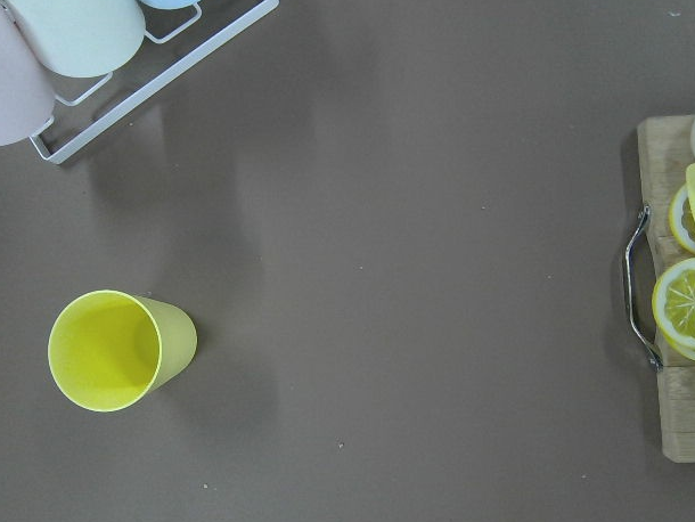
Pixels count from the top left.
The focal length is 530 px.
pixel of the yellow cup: x=117, y=348
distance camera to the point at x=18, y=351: 418 mm
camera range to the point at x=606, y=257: 376 mm
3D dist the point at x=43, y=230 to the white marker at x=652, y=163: no white marker visible
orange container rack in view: false
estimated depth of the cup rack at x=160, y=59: 425 mm
